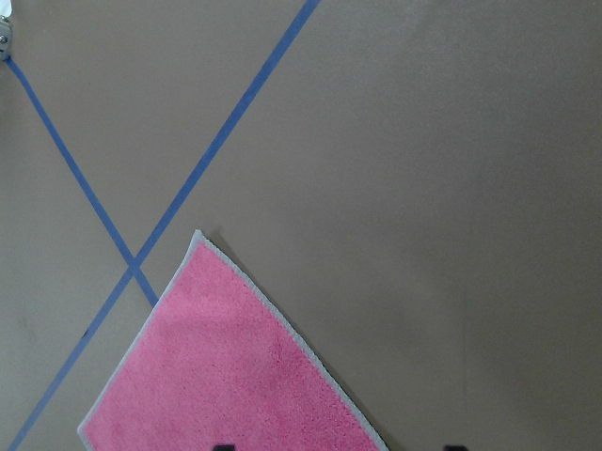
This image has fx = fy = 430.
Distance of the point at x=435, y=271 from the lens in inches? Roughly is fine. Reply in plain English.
Roughly 9 inches from the viewpoint.
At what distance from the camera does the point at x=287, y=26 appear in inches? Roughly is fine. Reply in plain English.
Roughly 12 inches.
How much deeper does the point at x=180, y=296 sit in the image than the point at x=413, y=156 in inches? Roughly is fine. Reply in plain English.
4 inches more distance.
